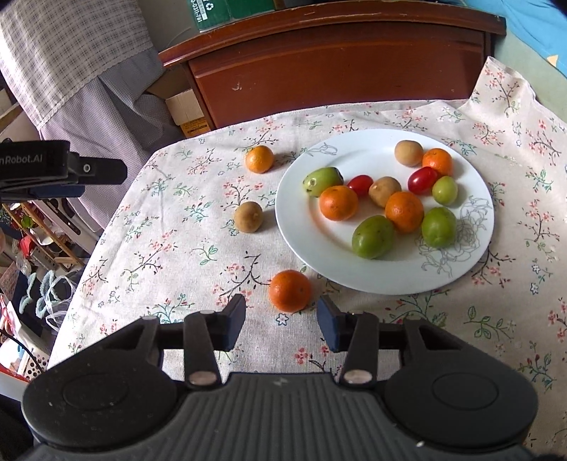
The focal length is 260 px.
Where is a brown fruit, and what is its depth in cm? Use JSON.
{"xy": [248, 216], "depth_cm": 23.3}
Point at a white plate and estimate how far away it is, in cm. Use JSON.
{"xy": [354, 156], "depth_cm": 26.9}
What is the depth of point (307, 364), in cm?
16.0
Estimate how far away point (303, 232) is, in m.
0.217
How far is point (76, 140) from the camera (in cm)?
43.7
